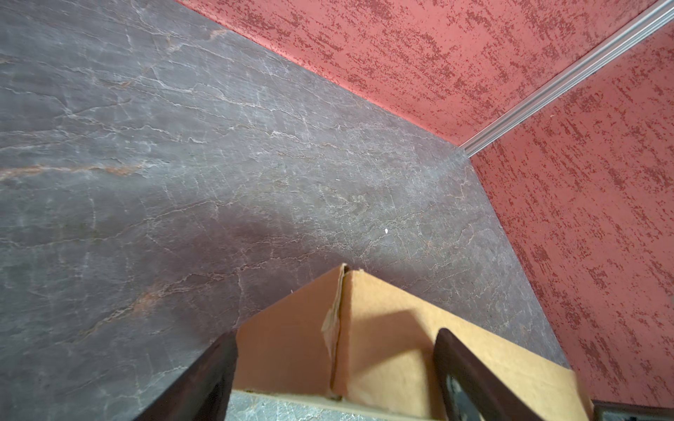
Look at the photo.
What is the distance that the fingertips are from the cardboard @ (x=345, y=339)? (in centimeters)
2.0 centimetres.
